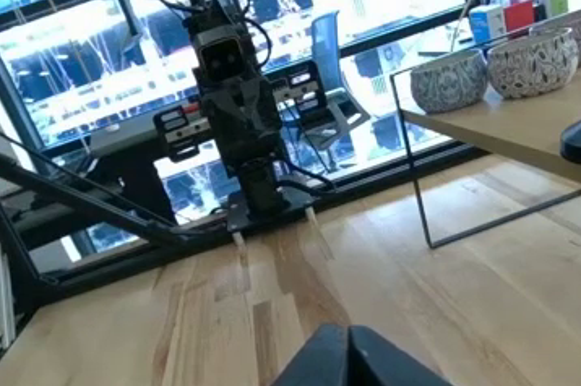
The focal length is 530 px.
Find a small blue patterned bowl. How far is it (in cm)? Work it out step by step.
Pixel: (448, 80)
Endpoints: (412, 95), (486, 70)
Apparent span = √((486 - 412)² + (95 - 70)²) = 78 px
True span ≈ 6.2 cm
Depth = focal length · true span / apparent span = 530 · 6.2 / 78 = 42.1 cm
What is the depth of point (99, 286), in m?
0.785
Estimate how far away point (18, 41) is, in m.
3.521
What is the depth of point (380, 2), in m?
3.553
